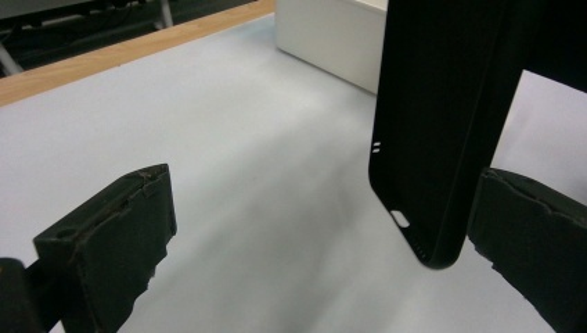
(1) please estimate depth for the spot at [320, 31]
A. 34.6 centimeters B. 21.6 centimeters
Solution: A
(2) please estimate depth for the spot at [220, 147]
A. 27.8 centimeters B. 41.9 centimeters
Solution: A
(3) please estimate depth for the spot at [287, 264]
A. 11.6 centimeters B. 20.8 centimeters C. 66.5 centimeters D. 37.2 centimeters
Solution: B
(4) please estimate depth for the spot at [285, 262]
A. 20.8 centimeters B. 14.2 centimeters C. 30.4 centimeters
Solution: A
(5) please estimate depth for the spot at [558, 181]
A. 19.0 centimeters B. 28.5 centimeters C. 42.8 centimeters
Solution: B
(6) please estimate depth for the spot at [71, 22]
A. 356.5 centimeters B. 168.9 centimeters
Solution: B
